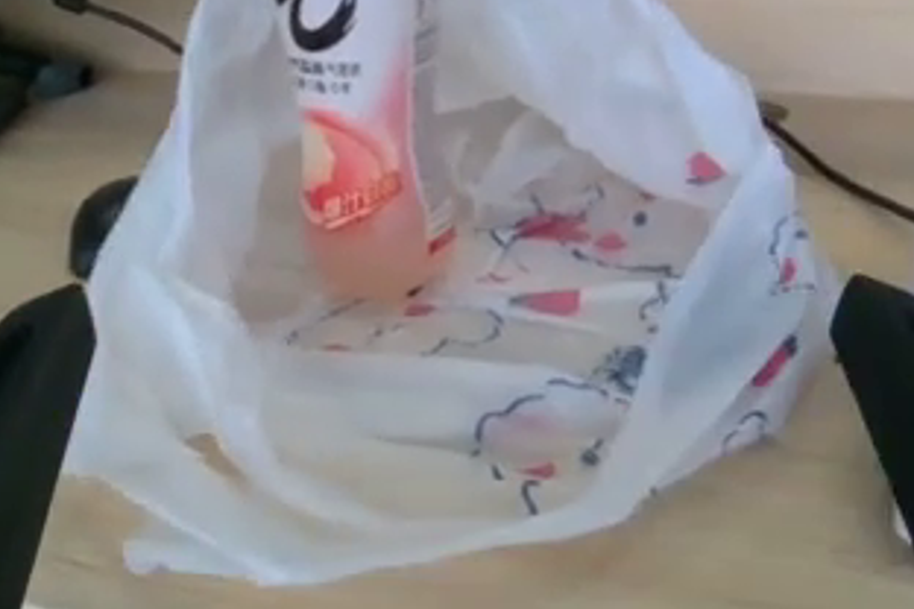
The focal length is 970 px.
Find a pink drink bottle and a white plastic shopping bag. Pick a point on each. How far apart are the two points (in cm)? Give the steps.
Pink drink bottle: pixel (344, 62), depth ~ 38.3 cm
White plastic shopping bag: pixel (643, 382), depth ~ 34.1 cm
Difference in the image plane ~ 16.5 cm
Depth difference = 38.3 - 34.1 = 4.2 cm
Total distance = sqrt(difference in the image plane**2 + depth difference**2) = sqrt(16.5**2 + 4.2**2) = 17.0 cm
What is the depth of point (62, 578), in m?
0.310
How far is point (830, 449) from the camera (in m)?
0.329
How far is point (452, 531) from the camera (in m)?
0.279
